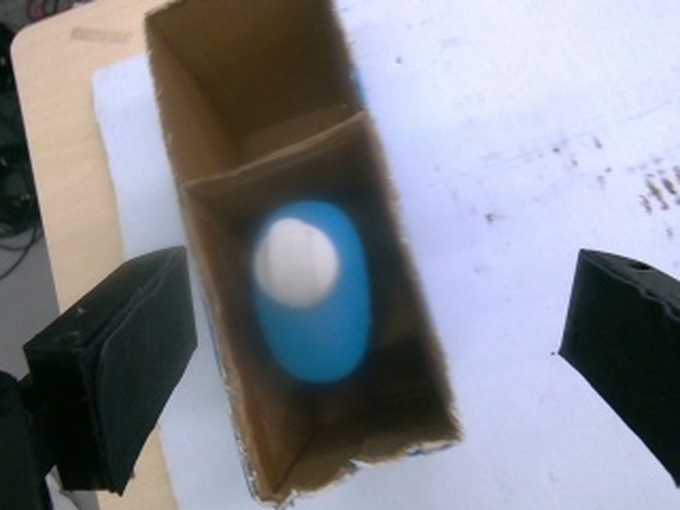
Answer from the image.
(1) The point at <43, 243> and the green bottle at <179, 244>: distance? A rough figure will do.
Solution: no green bottle in this image
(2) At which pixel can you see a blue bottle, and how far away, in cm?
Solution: <311, 290>, 18 cm
